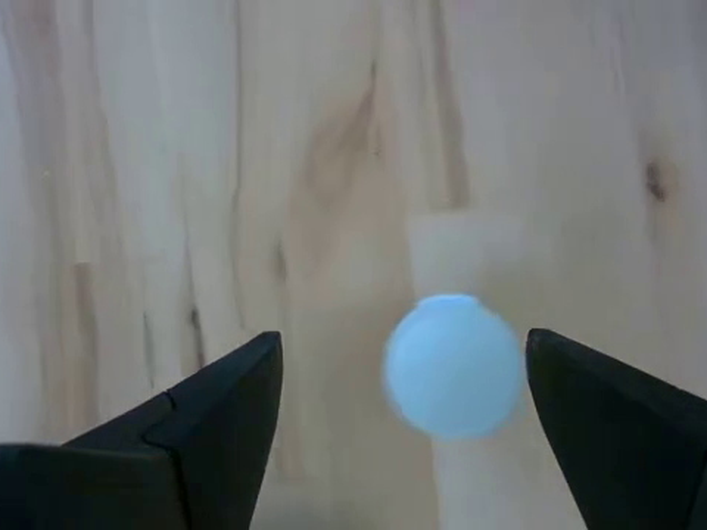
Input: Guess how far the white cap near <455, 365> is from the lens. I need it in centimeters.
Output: It's 9 cm away.
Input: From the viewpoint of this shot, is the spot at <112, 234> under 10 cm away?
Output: No
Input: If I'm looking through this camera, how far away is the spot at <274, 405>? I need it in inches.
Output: Around 4 in.
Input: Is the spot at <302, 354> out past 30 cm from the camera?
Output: No
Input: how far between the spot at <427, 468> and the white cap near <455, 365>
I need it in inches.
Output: About 3 in.
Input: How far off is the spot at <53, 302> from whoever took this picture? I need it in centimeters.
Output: It's roughly 19 cm from the lens.
